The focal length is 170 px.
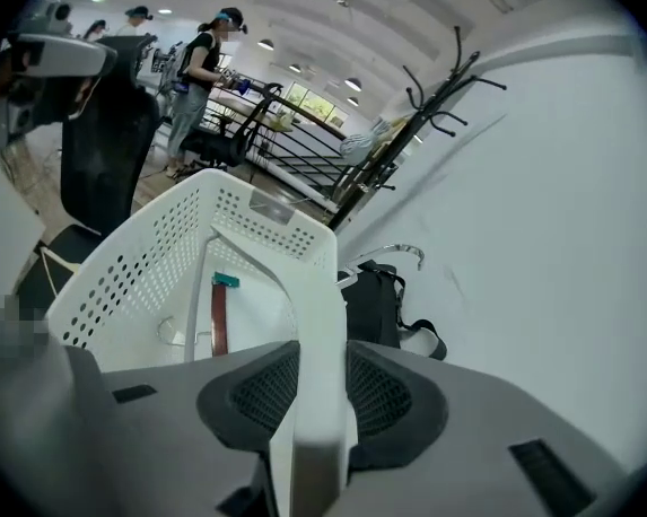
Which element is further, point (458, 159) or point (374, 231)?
point (374, 231)

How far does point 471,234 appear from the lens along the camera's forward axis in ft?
1.237

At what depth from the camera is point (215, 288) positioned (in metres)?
0.325

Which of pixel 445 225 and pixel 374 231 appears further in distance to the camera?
pixel 374 231

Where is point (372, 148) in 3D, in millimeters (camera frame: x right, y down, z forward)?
(187, -425, 581)

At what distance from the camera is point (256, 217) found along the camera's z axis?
293mm

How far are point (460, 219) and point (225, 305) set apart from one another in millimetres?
664

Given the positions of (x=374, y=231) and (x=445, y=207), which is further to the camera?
(x=374, y=231)

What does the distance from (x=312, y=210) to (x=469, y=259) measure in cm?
219.8

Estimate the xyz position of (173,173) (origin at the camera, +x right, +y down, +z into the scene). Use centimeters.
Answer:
(-145.9, -82.9, 124.4)

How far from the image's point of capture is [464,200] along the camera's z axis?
0.441 metres

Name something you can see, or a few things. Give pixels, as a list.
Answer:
- white plastic hanger [312, 314]
- basket [130, 280]

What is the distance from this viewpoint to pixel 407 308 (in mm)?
464

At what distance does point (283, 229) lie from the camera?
312 mm

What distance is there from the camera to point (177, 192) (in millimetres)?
185

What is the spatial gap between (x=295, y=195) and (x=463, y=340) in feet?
8.016

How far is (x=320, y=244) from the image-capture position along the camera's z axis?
1.086 ft

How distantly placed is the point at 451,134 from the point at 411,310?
0.632 meters
